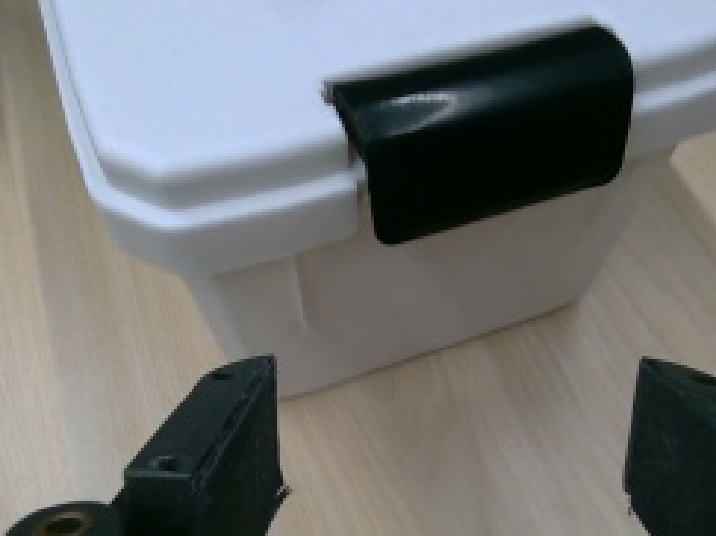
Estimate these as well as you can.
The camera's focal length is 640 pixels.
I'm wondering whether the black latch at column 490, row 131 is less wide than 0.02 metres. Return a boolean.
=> false
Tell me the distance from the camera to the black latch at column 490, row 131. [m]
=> 0.142 metres
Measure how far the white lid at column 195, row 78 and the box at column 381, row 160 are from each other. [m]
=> 0.045 metres
